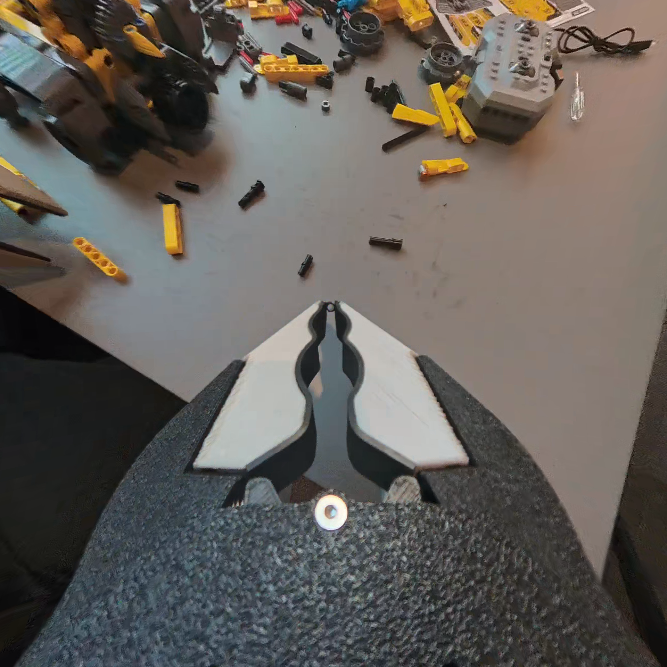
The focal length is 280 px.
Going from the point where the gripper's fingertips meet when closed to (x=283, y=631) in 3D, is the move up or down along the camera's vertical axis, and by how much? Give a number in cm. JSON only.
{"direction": "down", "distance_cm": 5.5}

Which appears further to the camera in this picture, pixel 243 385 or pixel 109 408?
pixel 109 408

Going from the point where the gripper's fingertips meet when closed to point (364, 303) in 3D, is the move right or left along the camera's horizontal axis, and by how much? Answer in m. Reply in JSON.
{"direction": "right", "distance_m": 0.023}

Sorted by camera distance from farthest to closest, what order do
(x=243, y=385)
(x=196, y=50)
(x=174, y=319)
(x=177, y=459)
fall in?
1. (x=196, y=50)
2. (x=174, y=319)
3. (x=243, y=385)
4. (x=177, y=459)

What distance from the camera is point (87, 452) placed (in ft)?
0.806

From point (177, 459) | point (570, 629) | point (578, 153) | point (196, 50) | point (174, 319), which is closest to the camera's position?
point (570, 629)

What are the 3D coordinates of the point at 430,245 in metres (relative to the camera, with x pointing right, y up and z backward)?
(0.074, 0.067, -0.213)

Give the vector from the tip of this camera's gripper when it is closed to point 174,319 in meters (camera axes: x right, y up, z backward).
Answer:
(-0.105, -0.005, -0.033)

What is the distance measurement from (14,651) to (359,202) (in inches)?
17.64

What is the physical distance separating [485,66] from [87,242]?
0.324 m

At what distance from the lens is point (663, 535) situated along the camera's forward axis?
776 millimetres

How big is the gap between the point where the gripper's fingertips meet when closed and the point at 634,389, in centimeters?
21.7

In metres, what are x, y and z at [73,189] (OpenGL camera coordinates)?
(-0.192, 0.106, -0.206)

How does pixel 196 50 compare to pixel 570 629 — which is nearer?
pixel 570 629

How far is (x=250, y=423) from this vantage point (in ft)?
0.240

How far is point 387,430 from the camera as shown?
0.072 meters

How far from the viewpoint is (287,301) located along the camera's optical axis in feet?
0.638

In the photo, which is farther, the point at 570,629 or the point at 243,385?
the point at 243,385

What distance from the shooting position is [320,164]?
0.745 ft

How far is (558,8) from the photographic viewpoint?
29.9 centimetres

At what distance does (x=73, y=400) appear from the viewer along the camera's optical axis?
0.264 m

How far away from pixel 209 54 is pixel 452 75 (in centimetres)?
21.7

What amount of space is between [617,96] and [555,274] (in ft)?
0.716

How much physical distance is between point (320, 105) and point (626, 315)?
0.297 metres

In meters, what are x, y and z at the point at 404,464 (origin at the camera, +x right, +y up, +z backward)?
(0.016, -0.030, -0.064)

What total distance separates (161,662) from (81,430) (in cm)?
30.0

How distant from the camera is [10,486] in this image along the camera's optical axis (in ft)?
0.749
